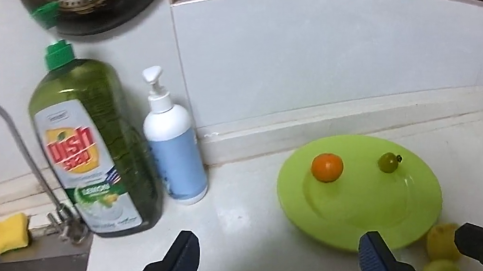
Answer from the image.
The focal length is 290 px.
Someone told to hand over the right one of the green dish soap bottle at pixel [97, 155] and the small orange at pixel [327, 166], as seen in this photo, gives the green dish soap bottle at pixel [97, 155]. Was that wrong?
A) no B) yes

B)

Of the two sideways gaps around the green plate at pixel [399, 204], is the gap to the left border the larger one?
A) yes B) no

A)

Is it a mistake to try to cover the green dish soap bottle at pixel [97, 155] with a cloth cut exactly to the outline of the small orange at pixel [327, 166]?
A) no B) yes

B)

After setting the jaws for the small orange at pixel [327, 166] and then reaching for the green dish soap bottle at pixel [97, 155], is the jaw gap too wide or too narrow?
A) too wide B) too narrow

B)

If the green dish soap bottle at pixel [97, 155] were perfectly sharp in this shot, would any blur on the small orange at pixel [327, 166] come from it being behind the focus or in front of the focus?
A) in front of the focus B) behind the focus

B)

If a depth map placed the small orange at pixel [327, 166] at the distance where the green dish soap bottle at pixel [97, 155] really is, would the mapped distance for the small orange at pixel [327, 166] be too low or too high?
A) too low B) too high

A)

